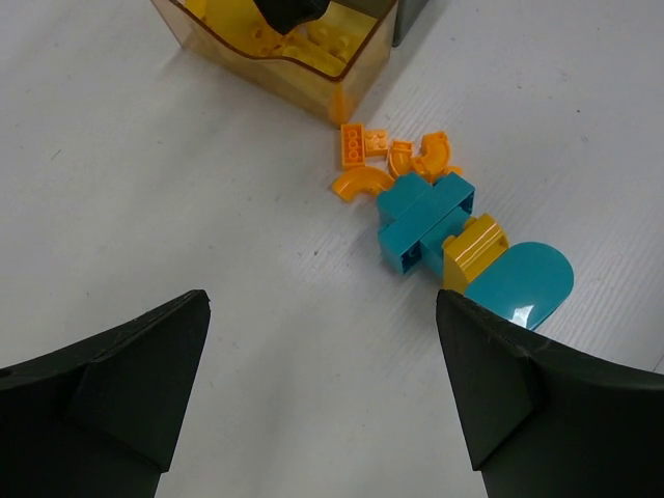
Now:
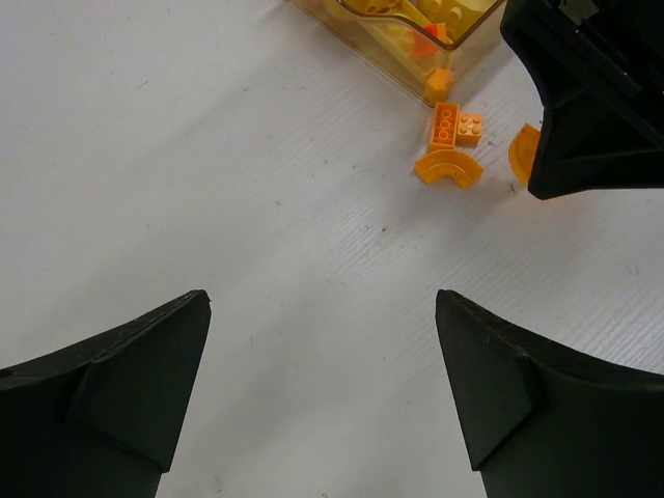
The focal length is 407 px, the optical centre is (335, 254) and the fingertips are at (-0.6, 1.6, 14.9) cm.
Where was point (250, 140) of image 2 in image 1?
[173, 190]
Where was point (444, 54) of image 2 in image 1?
[336, 84]
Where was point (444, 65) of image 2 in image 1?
[339, 93]
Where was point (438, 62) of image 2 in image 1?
[333, 90]
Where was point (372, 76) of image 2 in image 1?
[277, 107]
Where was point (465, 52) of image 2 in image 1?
[359, 71]
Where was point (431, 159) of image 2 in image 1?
[347, 179]
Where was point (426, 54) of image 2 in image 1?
[320, 85]
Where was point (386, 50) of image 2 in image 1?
[285, 81]
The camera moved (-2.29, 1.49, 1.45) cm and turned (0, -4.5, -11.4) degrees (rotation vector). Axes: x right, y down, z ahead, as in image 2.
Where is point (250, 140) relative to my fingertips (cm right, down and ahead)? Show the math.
Match in image 1: (173, 190)
Lens distortion: small
Without the rotation = (173, 190) rotated by (0, 4.5, 11.4) degrees = (224, 165)
Parallax in x = 224 - 250 = -26 px
Pixels from centre = 224 - 335 = -111 px
Depth = (focal length * move right - pixels from centre * move ahead) / parallax = (407 * (-2.29) - (-111) * 1.45) / (-26) = (-932.03 - (-160.95)) / (-26) = -771.08 / (-26) = 29.7 cm
Right of the camera = (x - centre x) * depth / focal length = (250 - 335) * 29.7 / 407 = -6.2 cm
Down from the camera = (y - centre y) * depth / focal length = (140 - 254) * 29.7 / 407 = -8.3 cm
Offset = (right, down, depth) - fingertips = (-6.2, -8.3, 29.7) - (-0.6, 1.6, 14.9) = (-5.6, -9.9, 14.8) cm
Would the fingertips close on that exact spot? no
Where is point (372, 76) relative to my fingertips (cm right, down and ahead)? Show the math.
Match in image 1: (277, 107)
Lens distortion: small
Without the rotation = (277, 107) rotated by (0, 4.5, 11.4) degrees = (339, 102)
Parallax in x = 339 - 372 = -33 px
Pixels from centre = 339 - 335 = 4 px
Depth = (focal length * move right - pixels from centre * move ahead) / parallax = (407 * (-2.29) - 4 * 1.45) / (-33) = (-932.03 - 5.8) / (-33) = -937.83 / (-33) = 28.4 cm
Right of the camera = (x - centre x) * depth / focal length = (372 - 335) * 28.4 / 407 = 2.6 cm
Down from the camera = (y - centre y) * depth / focal length = (76 - 254) * 28.4 / 407 = -12.4 cm
Offset = (right, down, depth) - fingertips = (2.6, -12.4, 28.4) - (-0.6, 1.6, 14.9) = (3.2, -14.0, 13.5) cm
Would the fingertips close on that exact spot? no
